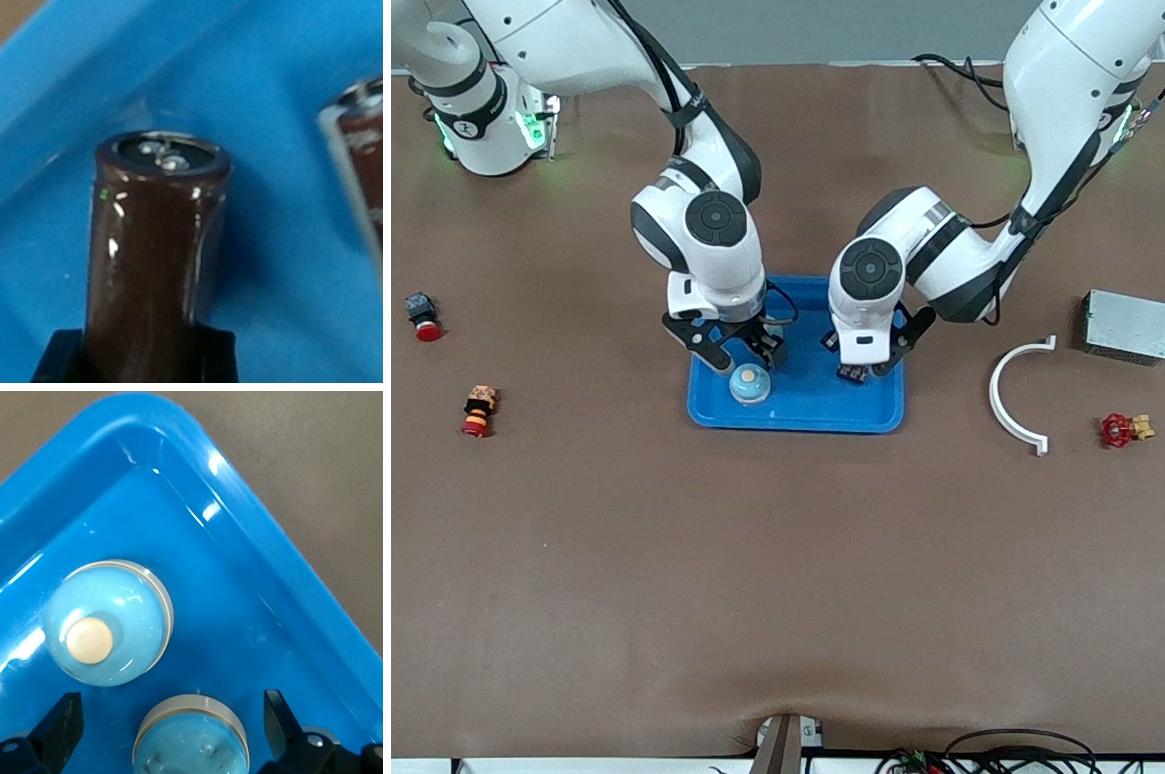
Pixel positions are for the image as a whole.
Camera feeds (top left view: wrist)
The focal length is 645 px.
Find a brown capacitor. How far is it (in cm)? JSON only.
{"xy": [156, 274], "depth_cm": 13.3}
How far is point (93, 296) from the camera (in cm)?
14.2
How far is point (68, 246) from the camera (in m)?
0.17
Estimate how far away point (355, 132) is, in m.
0.12
